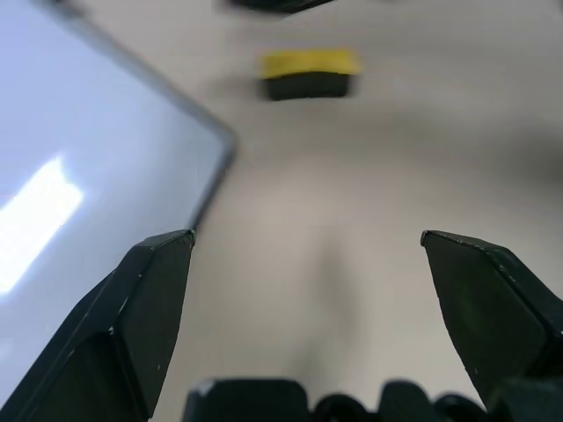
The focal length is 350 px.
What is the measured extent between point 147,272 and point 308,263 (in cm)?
11.9

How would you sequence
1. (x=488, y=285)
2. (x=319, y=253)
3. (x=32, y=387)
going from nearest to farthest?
(x=32, y=387), (x=488, y=285), (x=319, y=253)

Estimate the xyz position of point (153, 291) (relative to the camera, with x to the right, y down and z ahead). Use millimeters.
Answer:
(-26, 16, 71)

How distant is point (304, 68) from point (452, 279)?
0.595 ft

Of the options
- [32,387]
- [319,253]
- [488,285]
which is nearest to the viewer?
[32,387]

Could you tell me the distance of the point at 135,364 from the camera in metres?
0.062

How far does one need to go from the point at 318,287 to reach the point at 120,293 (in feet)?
0.394

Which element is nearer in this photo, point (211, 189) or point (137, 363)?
point (137, 363)

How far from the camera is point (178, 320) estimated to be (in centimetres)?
8.6

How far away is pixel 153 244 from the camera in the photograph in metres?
0.077

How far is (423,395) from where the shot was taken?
0.190 ft

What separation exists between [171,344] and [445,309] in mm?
70

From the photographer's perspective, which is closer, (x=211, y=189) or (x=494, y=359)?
(x=494, y=359)

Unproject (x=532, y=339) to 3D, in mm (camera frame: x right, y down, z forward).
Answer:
(44, 23, 61)

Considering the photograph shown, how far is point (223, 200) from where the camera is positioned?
201 millimetres

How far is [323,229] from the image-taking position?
0.191 meters

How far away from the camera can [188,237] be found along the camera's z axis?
0.322 feet

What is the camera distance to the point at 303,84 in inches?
9.17

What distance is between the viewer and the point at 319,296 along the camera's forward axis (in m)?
0.168

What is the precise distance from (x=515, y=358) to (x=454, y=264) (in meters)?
0.026

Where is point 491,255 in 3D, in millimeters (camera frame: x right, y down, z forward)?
(44, 9, 73)

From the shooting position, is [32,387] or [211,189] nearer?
[32,387]

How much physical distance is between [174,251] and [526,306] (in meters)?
0.075
